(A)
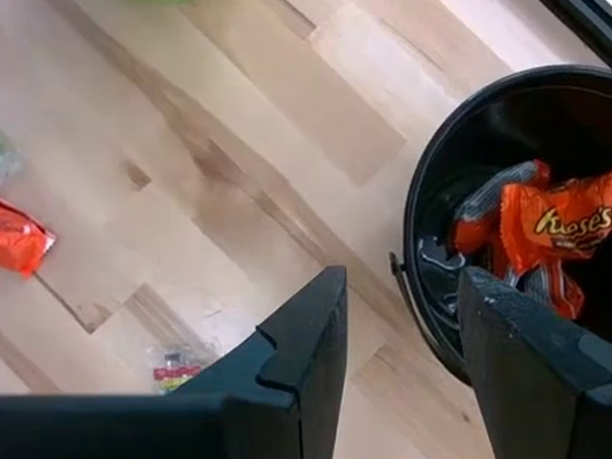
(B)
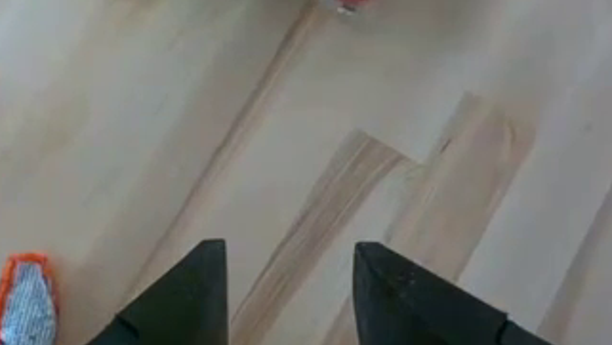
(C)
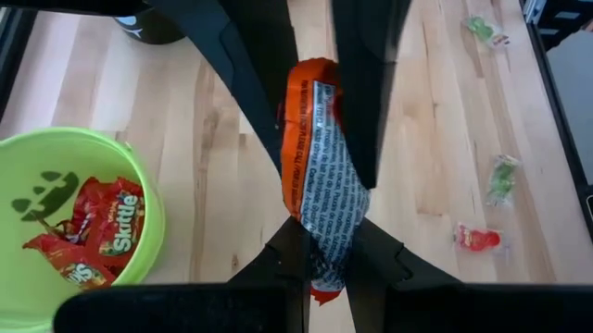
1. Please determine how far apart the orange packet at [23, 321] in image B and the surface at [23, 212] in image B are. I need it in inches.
Roughly 2.5 in.
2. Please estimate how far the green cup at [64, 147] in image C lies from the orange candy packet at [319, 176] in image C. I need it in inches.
Approximately 10.5 in.
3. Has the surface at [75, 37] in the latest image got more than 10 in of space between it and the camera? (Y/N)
Y
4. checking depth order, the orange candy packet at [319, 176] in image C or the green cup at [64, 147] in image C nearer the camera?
Should be the orange candy packet.
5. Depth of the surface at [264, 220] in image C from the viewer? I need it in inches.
The depth is 13.5 in.
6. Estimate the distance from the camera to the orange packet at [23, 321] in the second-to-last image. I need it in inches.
Depth: 11.8 in.
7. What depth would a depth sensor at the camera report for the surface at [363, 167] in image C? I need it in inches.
3.2 in.
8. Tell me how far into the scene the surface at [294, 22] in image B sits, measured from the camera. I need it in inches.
Roughly 14.1 in from the viewpoint.
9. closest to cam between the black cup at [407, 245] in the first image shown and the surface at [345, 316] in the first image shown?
That's the surface at [345, 316] in the first image shown.
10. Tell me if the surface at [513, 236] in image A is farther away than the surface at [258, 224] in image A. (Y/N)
N
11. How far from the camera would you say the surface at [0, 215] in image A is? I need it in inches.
Maybe 12.1 in.
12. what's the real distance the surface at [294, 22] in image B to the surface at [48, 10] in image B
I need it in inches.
Roughly 5.9 in.
